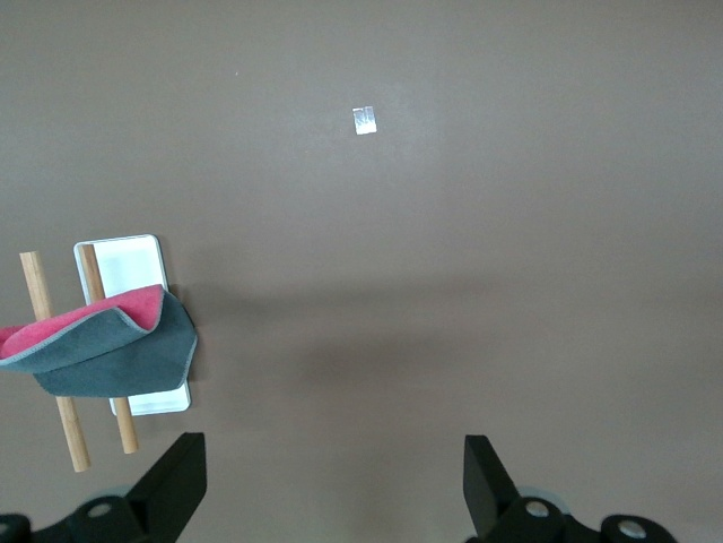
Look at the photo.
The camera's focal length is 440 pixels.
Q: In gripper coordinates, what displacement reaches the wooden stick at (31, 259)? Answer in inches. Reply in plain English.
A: Using the gripper's own axes, the move from the fingertips to the wooden stick at (31, 259) is 12.5 inches left, 2.2 inches up and 10.4 inches forward.
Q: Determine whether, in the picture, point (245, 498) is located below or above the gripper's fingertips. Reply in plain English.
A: In the picture, point (245, 498) is below the gripper's fingertips.
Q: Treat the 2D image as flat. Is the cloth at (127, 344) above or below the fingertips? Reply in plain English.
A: In the 2D image, the cloth at (127, 344) is above the fingertips.
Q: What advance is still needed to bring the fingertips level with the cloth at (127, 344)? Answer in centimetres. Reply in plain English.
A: Depth-wise, along the approach, the cloth at (127, 344) lies in front of the fingers by 31.2 centimetres.
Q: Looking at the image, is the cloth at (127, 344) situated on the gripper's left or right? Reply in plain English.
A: Measured against the claw, the cloth at (127, 344) lies left.
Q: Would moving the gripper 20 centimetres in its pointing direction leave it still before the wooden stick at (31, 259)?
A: yes
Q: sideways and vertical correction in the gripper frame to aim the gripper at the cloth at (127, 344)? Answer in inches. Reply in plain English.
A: The sideways and vertical offset from the gripper's axis to the cloth at (127, 344) is 9.9 inches left and 1.6 inches down.
